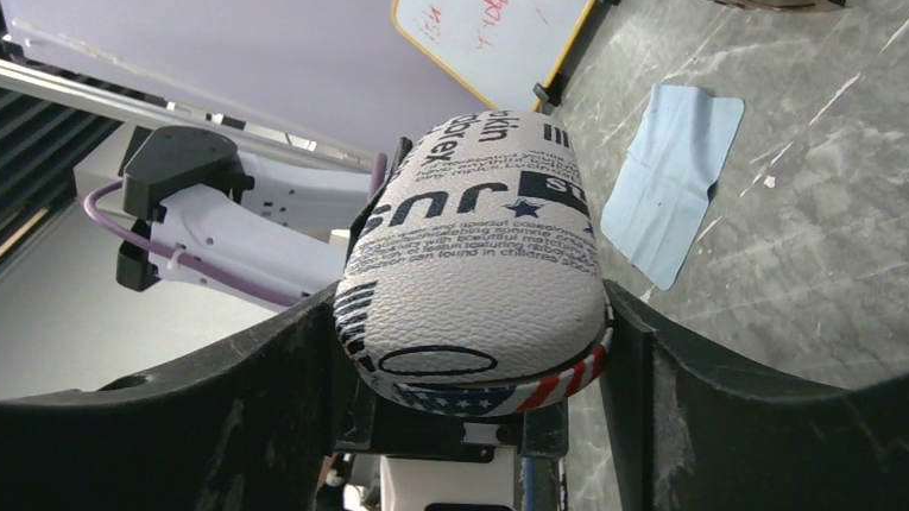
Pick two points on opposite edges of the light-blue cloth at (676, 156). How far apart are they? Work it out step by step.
Physical span ≈ 13.2 cm
Endpoints: (633, 264), (703, 91)
Span in the image = √((703 - 633)² + (264 - 91)²) = 187 px
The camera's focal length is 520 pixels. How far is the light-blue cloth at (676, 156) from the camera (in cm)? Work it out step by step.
Depth = focal length · physical span / span in the image = 520 · 13.2 / 187 = 36.7 cm
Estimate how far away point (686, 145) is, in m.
0.359
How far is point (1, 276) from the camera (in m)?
3.167
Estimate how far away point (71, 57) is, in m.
0.928
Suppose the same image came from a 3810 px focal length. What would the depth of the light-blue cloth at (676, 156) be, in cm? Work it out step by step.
Depth = focal length · physical span / span in the image = 3810 · 13.2 / 187 = 268.9 cm
